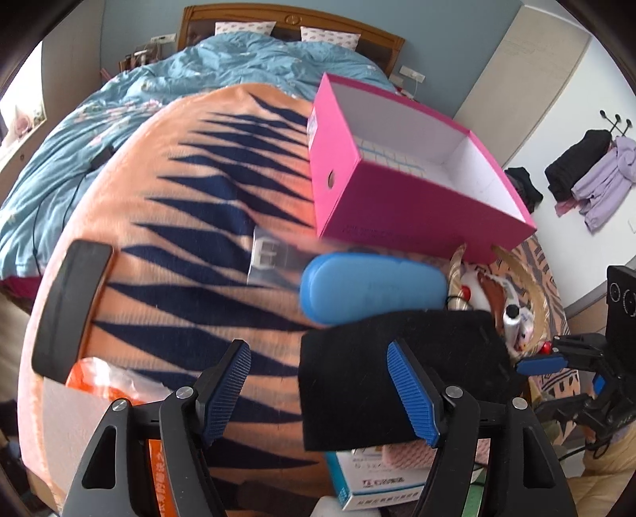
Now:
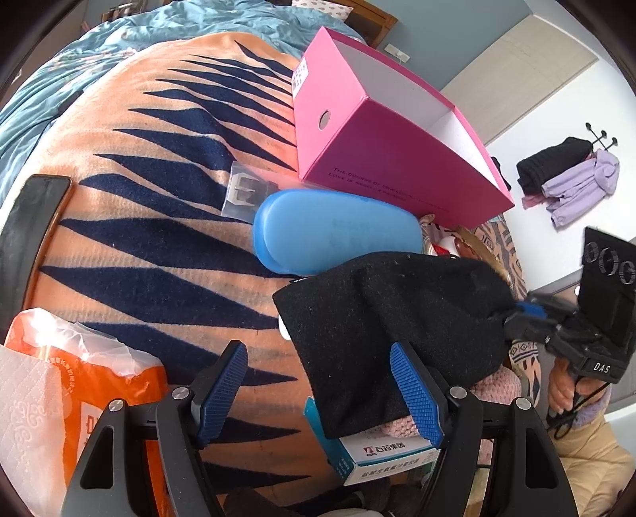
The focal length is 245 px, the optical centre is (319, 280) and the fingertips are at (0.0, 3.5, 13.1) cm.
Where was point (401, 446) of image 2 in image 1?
[400, 480]
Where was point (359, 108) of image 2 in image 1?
[355, 171]
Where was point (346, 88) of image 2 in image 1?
[344, 148]
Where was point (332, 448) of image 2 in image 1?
[337, 479]
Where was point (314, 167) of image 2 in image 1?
[327, 225]
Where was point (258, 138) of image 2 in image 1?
[277, 198]
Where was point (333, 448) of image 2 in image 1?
[337, 479]
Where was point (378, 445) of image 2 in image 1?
[377, 478]
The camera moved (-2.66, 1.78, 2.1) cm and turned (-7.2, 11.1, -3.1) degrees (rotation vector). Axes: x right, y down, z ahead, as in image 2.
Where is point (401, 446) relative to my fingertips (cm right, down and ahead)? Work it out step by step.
In image 1: (400, 480)
Lens distortion: significant, but it mostly cancels in the depth
Corrected for the turn = (400, 480) rotated by (7.2, -11.1, 3.1) degrees = (337, 429)
Shift in x = 337 - 401 = -64 px
Pixels from centre = 337 - 319 = 18 px
Depth = (focal length · move right - pixels from centre · move ahead) / shift = (245 · (-2.66) - 18 · 2.1) / (-64) = (-651.7 - 37.8) / (-64) = -689.5 / (-64) = 10.8 cm
Right of the camera ≈ 4.5 cm
Down from the camera ≈ 9.2 cm
Offset = (right, down, depth) - fingertips = (4.5, 9.2, 10.8) - (0.0, 3.5, 13.1) = (4.5, 5.7, -2.3) cm
If I closed now, would that point be between the fingertips? no
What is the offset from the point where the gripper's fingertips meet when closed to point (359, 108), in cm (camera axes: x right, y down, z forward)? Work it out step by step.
In image 1: (355, 171)
Lens distortion: too large to triangulate
Estimated depth ≈ 13.5 cm
Right of the camera ≈ 2.7 cm
Down from the camera ≈ -11.7 cm
Offset = (right, down, depth) - fingertips = (2.7, -11.7, 13.5) - (0.0, 3.5, 13.1) = (2.7, -15.2, 0.4) cm
If I closed now, would that point be between the fingertips? no
